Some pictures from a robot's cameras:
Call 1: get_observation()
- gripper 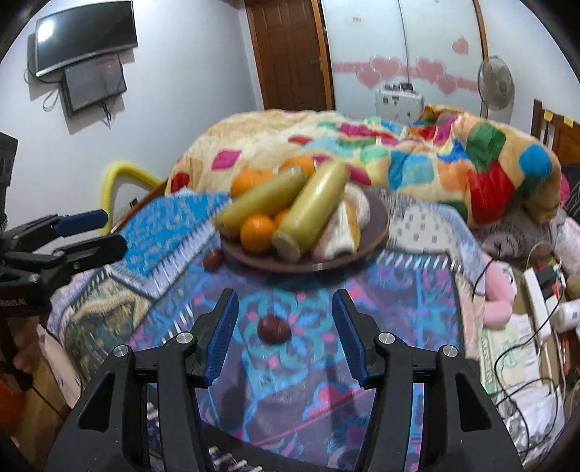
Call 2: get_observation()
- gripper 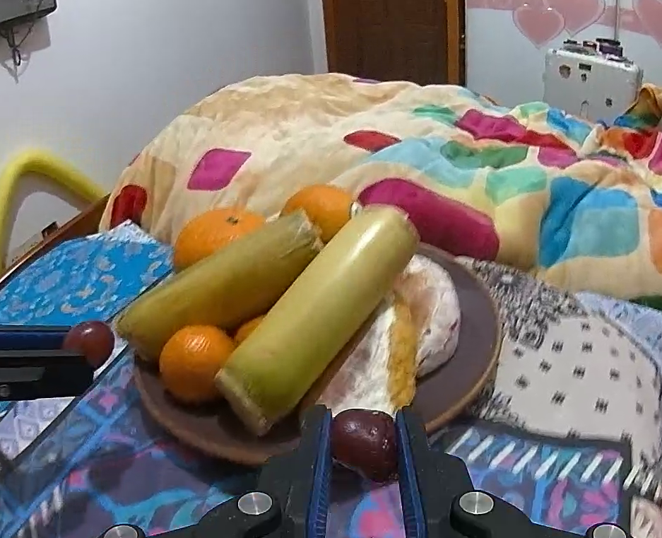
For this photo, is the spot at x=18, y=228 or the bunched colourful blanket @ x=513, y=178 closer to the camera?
the bunched colourful blanket @ x=513, y=178
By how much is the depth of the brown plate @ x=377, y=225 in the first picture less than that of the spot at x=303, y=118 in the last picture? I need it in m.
0.537 m
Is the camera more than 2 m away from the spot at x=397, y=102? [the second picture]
no
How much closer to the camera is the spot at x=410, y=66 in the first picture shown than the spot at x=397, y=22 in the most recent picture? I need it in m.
1.107 m
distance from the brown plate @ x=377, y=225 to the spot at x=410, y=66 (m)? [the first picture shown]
2.006 m
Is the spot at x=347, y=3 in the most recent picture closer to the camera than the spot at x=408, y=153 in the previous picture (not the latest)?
no
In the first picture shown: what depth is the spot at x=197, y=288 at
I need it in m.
0.212 m
